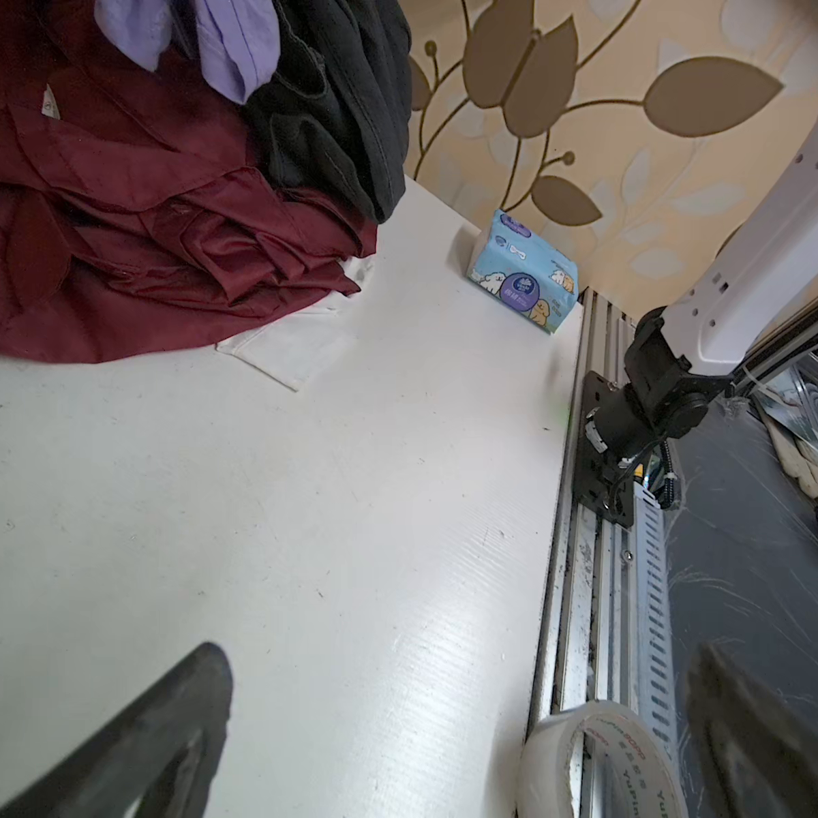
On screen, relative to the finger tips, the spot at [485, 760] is lower.
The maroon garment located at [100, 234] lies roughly 0.347 m from the fingertips.
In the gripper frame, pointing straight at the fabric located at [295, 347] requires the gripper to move down.
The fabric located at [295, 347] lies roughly 0.335 m from the fingertips.
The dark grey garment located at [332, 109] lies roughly 0.371 m from the fingertips.
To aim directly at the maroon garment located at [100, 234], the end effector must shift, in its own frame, up.
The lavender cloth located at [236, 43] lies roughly 0.339 m from the fingertips.
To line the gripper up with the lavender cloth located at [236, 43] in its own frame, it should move 0.130 m to the left and 0.147 m up.
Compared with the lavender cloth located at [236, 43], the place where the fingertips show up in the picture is lower.
